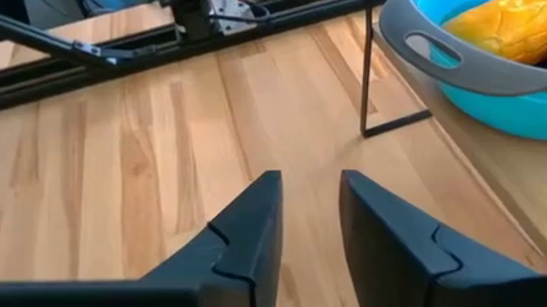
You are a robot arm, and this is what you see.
Q: How far does pixel (134, 37) lie from the point of view of this shot? A rough figure will do.
A: Depth: 0.64 m.
Q: How far away from the viewer does the elongated orange-yellow fruit @ (519, 11) sit? A rough figure will do.
A: Its depth is about 0.28 m.
Q: How far back from the lens is pixel (273, 130)? A rough figure will do.
A: That's 0.51 m.
